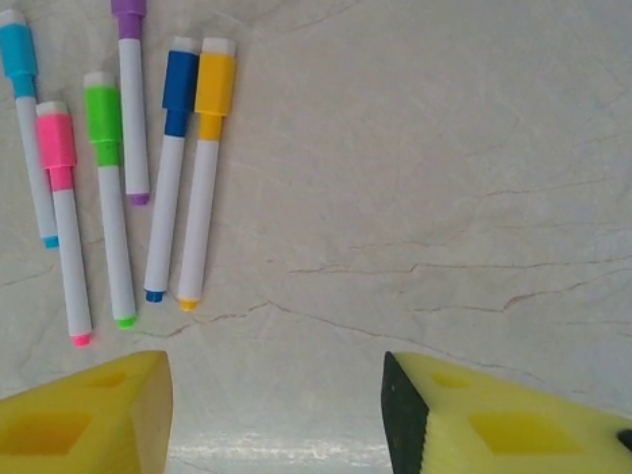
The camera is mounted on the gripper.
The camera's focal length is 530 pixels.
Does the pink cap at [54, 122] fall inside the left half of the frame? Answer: Yes
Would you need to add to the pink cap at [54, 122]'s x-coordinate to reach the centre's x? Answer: Yes
